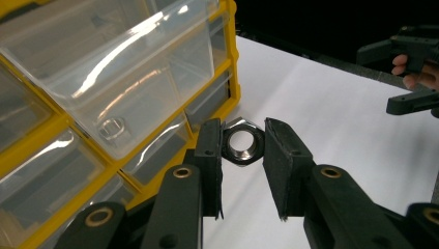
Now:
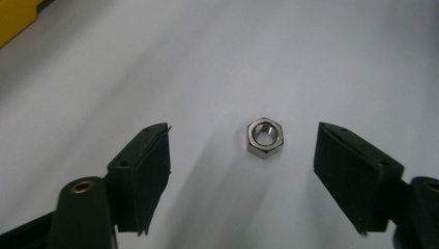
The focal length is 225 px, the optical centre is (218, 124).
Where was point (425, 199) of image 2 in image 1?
on the gripper
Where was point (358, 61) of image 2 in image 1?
[373, 167]
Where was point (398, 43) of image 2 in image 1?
[394, 160]
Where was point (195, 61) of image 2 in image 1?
hidden
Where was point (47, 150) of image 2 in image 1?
[236, 189]
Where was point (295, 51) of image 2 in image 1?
[342, 158]
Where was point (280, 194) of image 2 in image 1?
hidden
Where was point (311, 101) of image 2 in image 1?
hidden
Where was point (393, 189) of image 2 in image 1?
on the gripper
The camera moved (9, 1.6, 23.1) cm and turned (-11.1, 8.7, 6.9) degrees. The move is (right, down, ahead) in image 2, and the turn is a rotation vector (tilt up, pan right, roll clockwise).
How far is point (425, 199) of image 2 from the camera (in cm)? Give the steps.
Same point in image 1: it moves with the camera, so can't triangulate
Estimated depth ≈ 5.7 cm
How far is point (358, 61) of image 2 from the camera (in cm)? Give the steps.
Same point in image 1: (373, 167)
Lens distortion: small
With the camera's turn undone = (373, 167) rotated by (11.1, -8.7, -6.9) degrees = (327, 106)
Parallax in y = 106 − 61 = 45 px
Pixels from centre = 106 − 124 = -18 px
Depth = (focal length × move down − pixels from centre × move ahead) ÷ parallax = (225 × 1.6 − (-18) × 23.1) ÷ 45 = (360 − (-415.8)) ÷ 45 = 775.8 ÷ 45 = 17.2 cm
